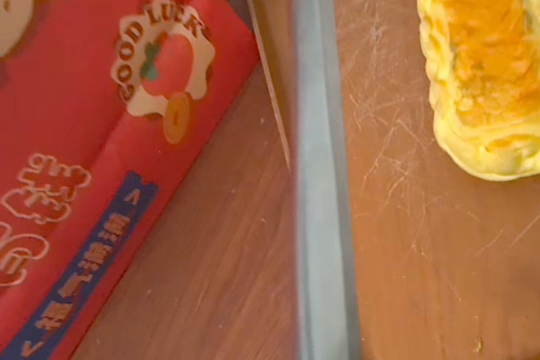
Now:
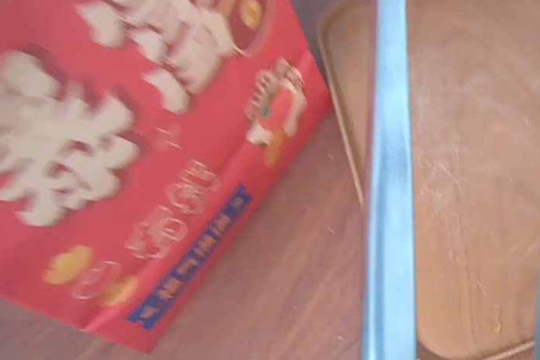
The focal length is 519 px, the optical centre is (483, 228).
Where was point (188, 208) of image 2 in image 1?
[43, 216]
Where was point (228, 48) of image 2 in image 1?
out of view
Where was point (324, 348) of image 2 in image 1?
out of view
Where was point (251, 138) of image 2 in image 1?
[134, 110]
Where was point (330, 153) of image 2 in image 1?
[261, 116]
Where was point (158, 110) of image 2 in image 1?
out of view
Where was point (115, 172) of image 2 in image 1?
out of view
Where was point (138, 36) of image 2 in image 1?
out of view
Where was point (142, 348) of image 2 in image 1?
out of view
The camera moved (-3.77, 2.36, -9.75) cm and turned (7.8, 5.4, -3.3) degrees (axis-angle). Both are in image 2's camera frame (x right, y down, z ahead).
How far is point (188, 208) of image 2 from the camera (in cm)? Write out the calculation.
Match in image 1: (43, 216)
Lens distortion: small
Without the rotation = (43, 216) rotated by (-7.8, -5.4, 3.3) degrees = (-51, 260)
Parallax in x = -51 - 188 = -239 px
Pixels from centre = -51 - 483 = -534 px
Depth = (focal length * move right - pixels from centre * move ahead) / parallax = (519 * (-3.77) - (-534) * (-9.75)) / (-239) = (-1956.63 - 5206.5) / (-239) = -7163.13 / (-239) = 30.0 cm
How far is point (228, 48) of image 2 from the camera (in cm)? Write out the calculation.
Match in image 1: out of view, so can't triangulate
Depth by eye: about 29.0 cm
